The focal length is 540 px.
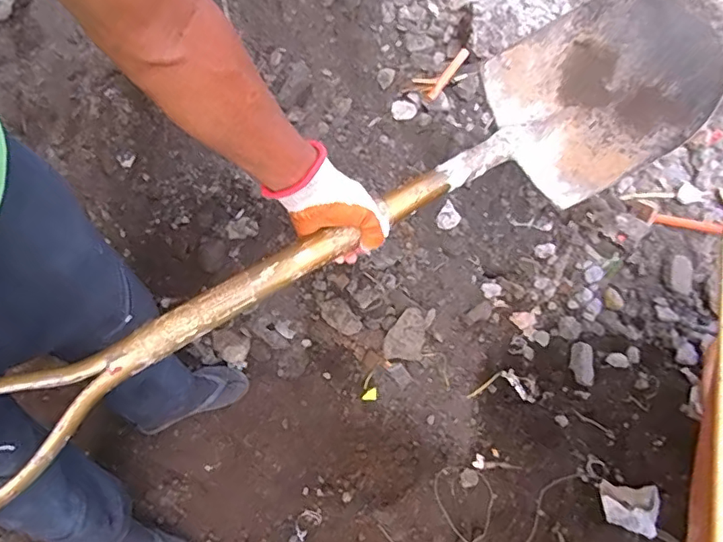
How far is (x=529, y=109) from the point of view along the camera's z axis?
0.752 meters

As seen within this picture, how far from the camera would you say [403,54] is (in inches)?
55.79

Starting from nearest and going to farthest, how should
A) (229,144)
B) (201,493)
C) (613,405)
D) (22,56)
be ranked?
(229,144) → (201,493) → (613,405) → (22,56)

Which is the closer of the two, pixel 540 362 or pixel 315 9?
pixel 540 362

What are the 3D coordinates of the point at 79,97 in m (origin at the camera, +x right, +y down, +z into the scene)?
(-0.707, -0.431, 1.286)

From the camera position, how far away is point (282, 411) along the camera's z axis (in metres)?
1.131

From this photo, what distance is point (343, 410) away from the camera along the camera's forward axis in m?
1.133

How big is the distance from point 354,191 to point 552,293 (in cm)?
80.3

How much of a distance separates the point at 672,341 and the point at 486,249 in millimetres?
439

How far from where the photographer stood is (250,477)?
1.045m

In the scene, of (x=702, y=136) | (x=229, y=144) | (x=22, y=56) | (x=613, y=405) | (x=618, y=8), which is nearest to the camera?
(x=229, y=144)

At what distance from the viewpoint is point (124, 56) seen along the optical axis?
13.37 inches

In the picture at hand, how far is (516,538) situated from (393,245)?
0.629 meters

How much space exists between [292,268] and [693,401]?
0.860 m

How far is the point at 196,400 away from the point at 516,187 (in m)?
0.852

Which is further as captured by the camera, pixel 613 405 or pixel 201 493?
pixel 613 405

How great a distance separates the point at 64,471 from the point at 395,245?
2.612 feet

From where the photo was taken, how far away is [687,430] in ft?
3.712

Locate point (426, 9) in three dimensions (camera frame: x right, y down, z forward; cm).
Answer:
(15.6, -65.8, 139.0)

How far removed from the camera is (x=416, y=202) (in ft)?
2.078

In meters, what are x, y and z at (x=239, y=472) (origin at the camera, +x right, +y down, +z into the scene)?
(-0.250, 0.407, 1.052)

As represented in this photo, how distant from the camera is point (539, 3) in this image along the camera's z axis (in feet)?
4.935

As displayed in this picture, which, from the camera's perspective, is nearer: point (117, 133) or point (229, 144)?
point (229, 144)
